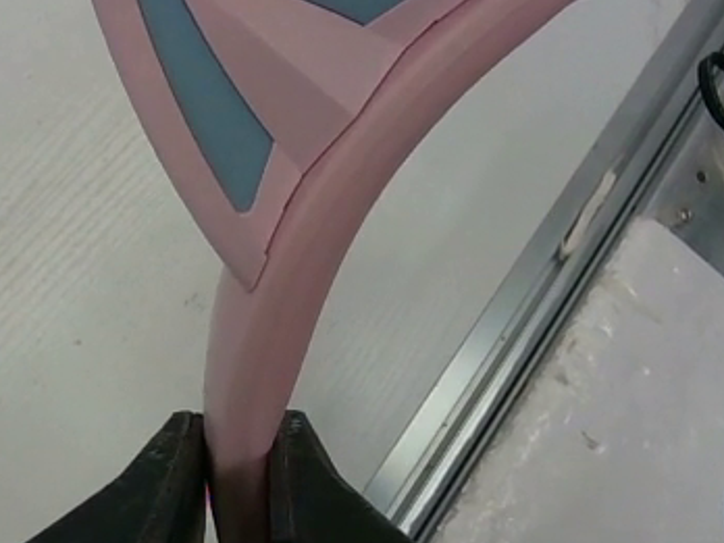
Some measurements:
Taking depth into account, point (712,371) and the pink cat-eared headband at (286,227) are fifteen inches apart.
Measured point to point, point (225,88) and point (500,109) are fourteen inches apart.
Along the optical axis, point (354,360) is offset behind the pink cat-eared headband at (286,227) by eleven inches.
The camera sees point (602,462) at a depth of sixteen inches.
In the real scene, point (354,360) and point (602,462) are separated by five inches, point to point.
